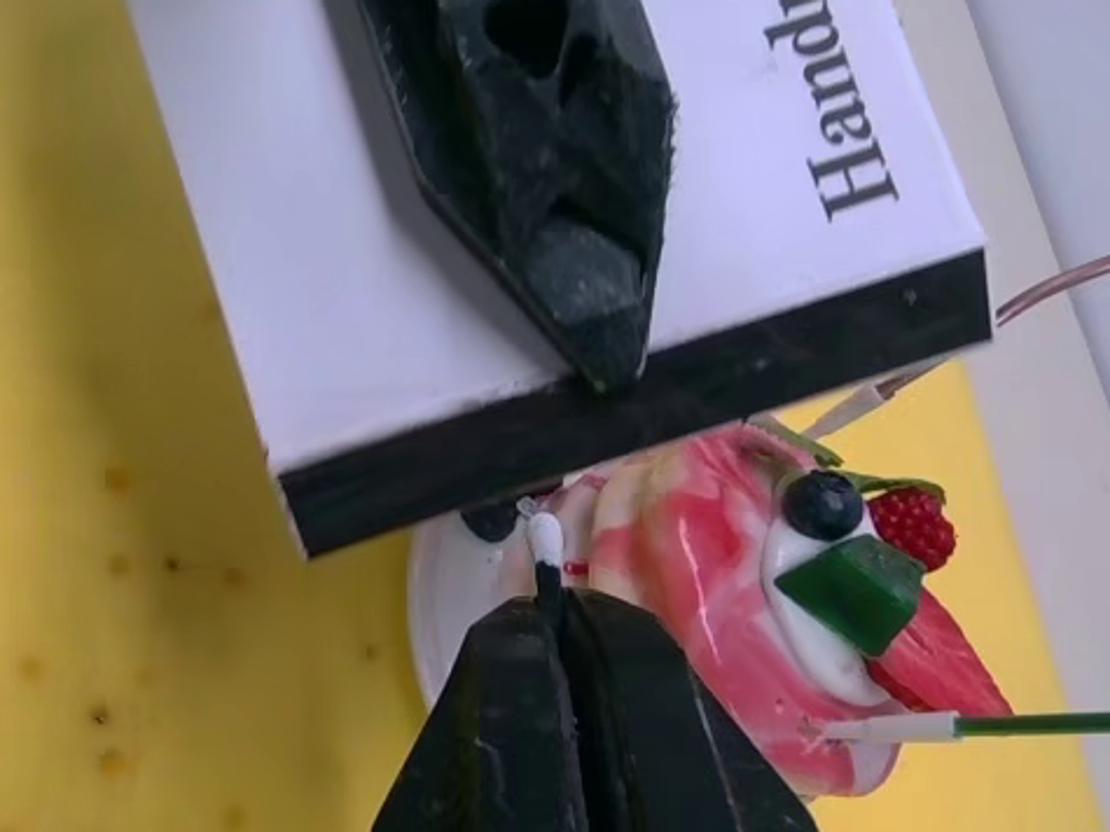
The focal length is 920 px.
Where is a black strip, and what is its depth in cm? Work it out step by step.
Location: (351, 496)
Edge pixels: (296, 516), (987, 292)
Size in the image = √((987 − 296)² + (516 − 292)²) = 726 px
Actual size ≈ 8.7 cm
Depth = focal length × actual size ÷ size in the image = 920 × 8.7 ÷ 726 = 11.0 cm
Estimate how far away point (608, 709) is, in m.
0.076
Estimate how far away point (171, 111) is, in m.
0.110
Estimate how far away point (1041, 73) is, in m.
0.693
